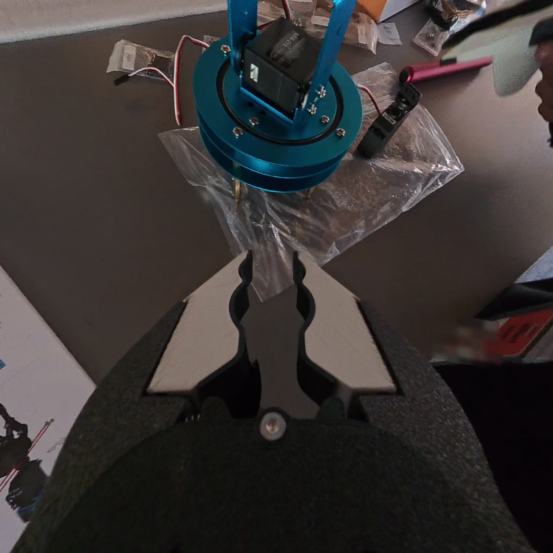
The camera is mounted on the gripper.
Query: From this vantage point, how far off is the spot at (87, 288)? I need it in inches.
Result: around 7.0 inches
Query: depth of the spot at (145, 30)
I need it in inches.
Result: around 9.9 inches
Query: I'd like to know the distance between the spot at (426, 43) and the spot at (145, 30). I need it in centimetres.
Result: around 36.9 centimetres
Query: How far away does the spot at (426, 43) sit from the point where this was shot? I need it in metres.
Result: around 0.329 metres
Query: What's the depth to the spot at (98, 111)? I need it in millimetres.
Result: around 218 millimetres
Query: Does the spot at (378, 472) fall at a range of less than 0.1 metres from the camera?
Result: yes
